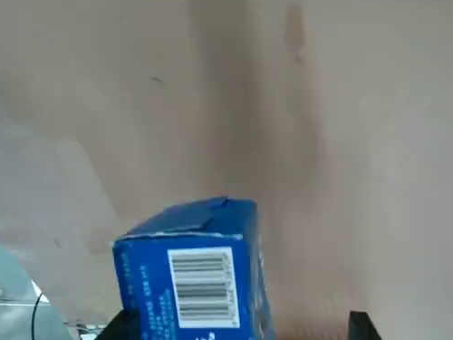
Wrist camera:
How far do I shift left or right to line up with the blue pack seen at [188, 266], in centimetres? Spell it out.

left by two centimetres

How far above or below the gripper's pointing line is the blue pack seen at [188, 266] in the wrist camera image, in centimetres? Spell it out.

up by three centimetres

